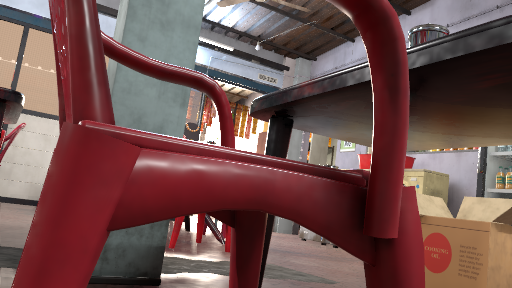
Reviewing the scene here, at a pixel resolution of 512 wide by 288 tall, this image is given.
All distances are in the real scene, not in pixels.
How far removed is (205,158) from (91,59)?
0.491 ft

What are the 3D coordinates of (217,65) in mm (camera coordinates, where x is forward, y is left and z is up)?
(6702, 594, 1212)

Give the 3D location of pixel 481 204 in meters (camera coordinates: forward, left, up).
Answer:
(2.854, -1.482, -0.398)

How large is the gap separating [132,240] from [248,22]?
16.890 feet

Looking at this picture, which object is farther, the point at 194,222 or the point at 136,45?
the point at 194,222

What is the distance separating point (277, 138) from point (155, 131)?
668 mm

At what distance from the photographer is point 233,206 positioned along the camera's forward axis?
0.463 metres

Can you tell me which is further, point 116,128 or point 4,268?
point 4,268

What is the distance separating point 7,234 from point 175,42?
1709 mm

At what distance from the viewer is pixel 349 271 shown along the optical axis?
3.156m

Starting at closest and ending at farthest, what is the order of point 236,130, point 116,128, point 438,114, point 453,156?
point 116,128
point 438,114
point 453,156
point 236,130

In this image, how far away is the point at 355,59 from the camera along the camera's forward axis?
21.374 feet

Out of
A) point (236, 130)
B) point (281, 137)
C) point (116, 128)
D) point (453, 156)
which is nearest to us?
point (116, 128)

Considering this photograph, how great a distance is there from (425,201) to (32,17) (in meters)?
5.183

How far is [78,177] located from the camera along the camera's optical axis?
399mm

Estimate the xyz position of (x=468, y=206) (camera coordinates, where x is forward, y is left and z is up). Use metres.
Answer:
(2.920, -1.429, -0.420)

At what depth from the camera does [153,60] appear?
0.906 meters

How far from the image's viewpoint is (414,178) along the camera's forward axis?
4.441 meters

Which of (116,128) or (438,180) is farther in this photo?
(438,180)

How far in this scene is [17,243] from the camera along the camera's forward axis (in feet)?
7.751

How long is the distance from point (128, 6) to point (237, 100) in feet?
26.005

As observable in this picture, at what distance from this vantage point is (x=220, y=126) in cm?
98.5

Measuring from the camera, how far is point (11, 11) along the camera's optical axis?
543.0cm
